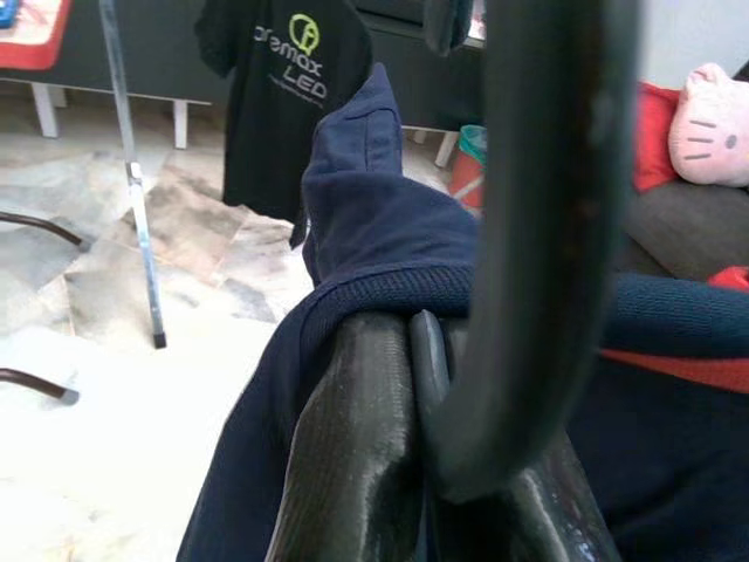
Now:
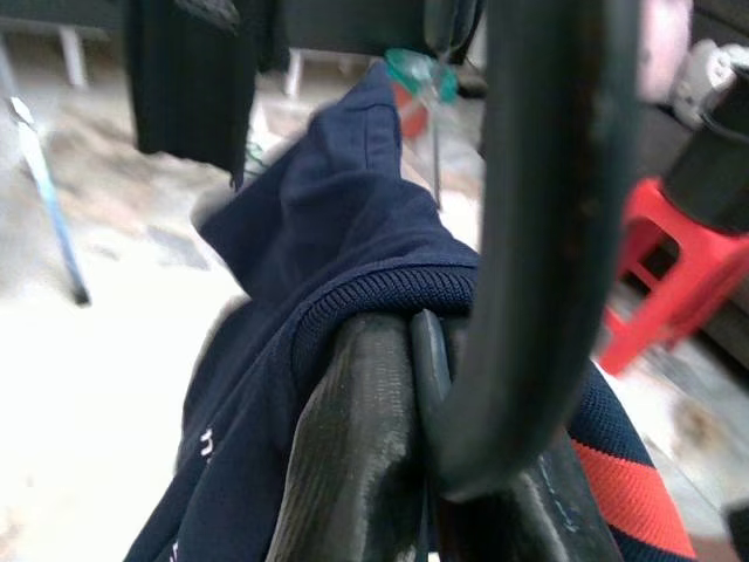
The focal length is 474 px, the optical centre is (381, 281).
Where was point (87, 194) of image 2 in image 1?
[176, 245]
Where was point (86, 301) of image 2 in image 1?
[164, 346]
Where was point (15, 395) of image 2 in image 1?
[93, 428]
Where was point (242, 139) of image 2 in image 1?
hidden
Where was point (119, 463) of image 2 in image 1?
[175, 507]
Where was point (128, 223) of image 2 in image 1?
[209, 273]
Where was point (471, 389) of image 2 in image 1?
on the gripper
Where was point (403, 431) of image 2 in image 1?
moved
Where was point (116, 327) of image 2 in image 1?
[187, 372]
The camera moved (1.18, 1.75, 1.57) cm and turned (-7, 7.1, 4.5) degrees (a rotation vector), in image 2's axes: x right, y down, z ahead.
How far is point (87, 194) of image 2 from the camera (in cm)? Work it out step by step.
Match in image 1: (176, 245)
Lens distortion: small
Without the rotation = (176, 245) rotated by (7, -7.1, -4.5) degrees = (93, 202)
Shift in y = 202 - 194 = 8 px, too small to triangulate
Depth ≈ 109.3 cm
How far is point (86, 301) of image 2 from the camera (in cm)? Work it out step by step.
Match in image 1: (164, 346)
Lens distortion: small
Without the rotation = (164, 346) rotated by (7, -7.1, -4.5) degrees = (95, 310)
Shift in x = 95 - 86 = 9 px, too small to triangulate
Depth ≈ 91.3 cm
